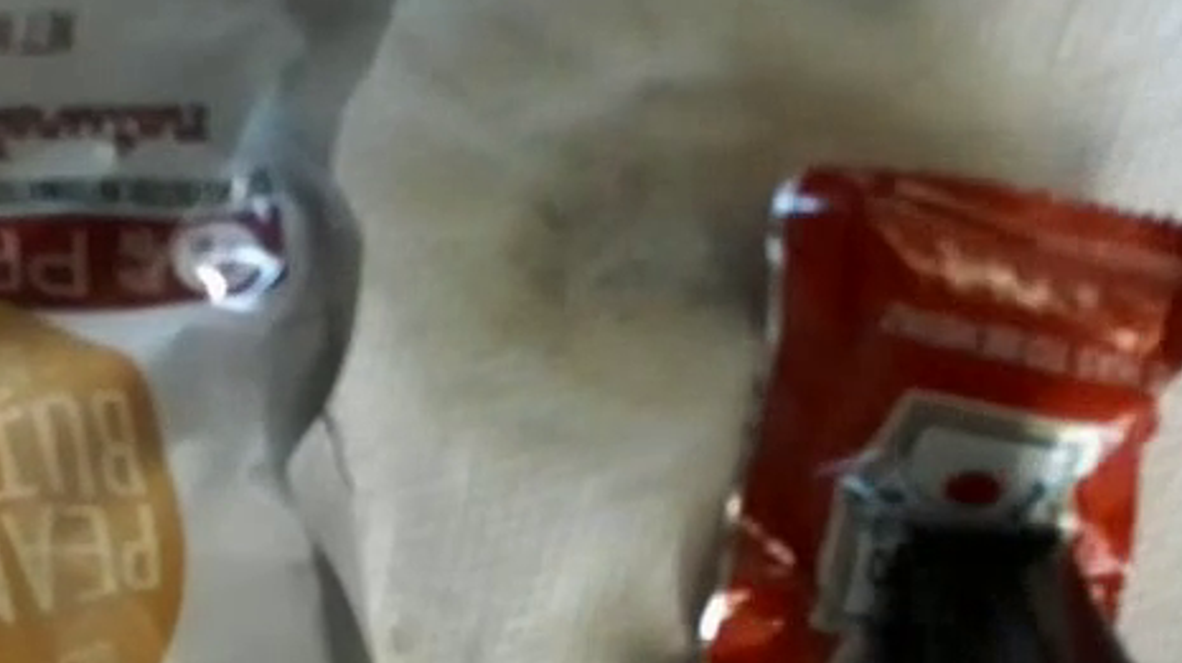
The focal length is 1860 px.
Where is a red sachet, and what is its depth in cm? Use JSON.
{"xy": [997, 313], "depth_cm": 14.8}
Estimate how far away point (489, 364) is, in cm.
16.0
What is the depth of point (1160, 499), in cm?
16.8
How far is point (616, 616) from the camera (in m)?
0.168
